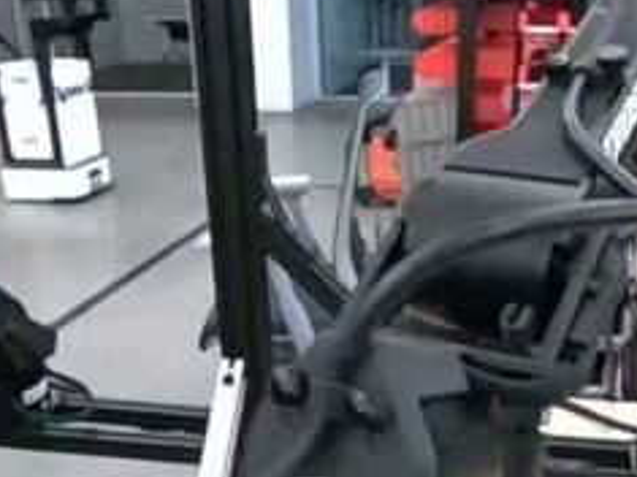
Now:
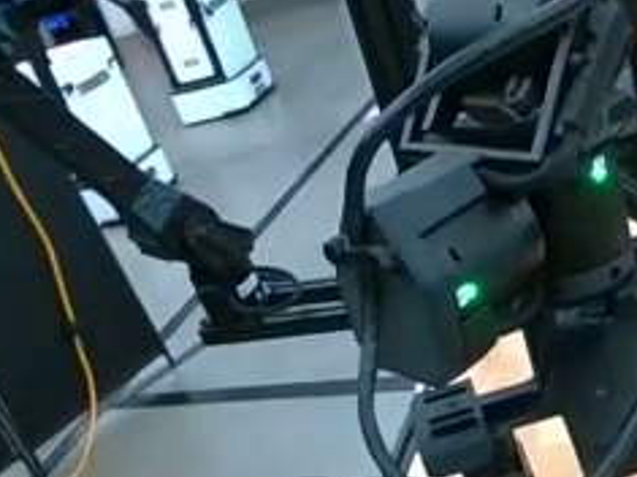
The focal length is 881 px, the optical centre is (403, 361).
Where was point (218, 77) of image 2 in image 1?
[55, 162]
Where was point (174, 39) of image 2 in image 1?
[19, 114]
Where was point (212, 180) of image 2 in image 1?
[23, 263]
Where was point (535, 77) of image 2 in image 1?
moved
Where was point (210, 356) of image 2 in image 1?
out of view
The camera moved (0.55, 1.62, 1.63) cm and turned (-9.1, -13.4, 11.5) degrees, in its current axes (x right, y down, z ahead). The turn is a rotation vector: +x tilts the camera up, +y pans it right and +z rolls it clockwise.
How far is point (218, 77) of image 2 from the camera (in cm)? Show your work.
Match in image 1: (55, 162)
Lens distortion: small
Without the rotation = (55, 162) rotated by (9.1, 13.4, -11.5) degrees = (222, 81)
Parallax in x = 222 - 218 = 4 px, too small to triangulate
Depth by eye ~ 470.8 cm
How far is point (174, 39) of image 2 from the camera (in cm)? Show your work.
Match in image 1: (19, 114)
Lens distortion: small
Without the rotation = (19, 114) rotated by (9.1, 13.4, -11.5) degrees = (179, 42)
Parallax in x = 179 - 174 = 5 px, too small to triangulate
Depth by eye ~ 459.7 cm
